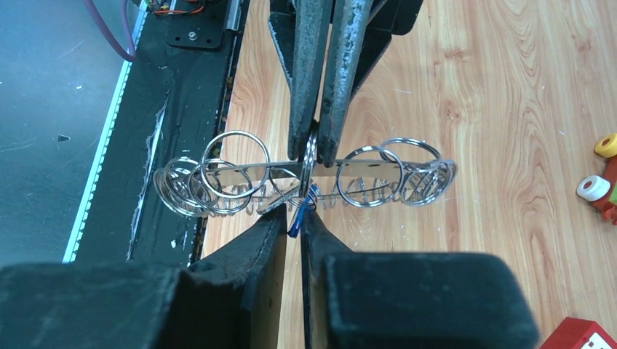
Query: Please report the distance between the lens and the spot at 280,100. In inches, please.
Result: The camera is 15.1 in from the spot at 280,100.
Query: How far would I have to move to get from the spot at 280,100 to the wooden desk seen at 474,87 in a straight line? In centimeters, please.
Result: My estimate is 24.7 cm.
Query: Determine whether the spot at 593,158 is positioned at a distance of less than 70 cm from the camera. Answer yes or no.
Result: Yes.
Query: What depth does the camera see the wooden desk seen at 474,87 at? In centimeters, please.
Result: Its depth is about 39.6 cm.
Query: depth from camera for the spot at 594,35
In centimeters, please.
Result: Maybe 42.8 cm.
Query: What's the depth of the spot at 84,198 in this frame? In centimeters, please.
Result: I'd estimate 33.5 cm.
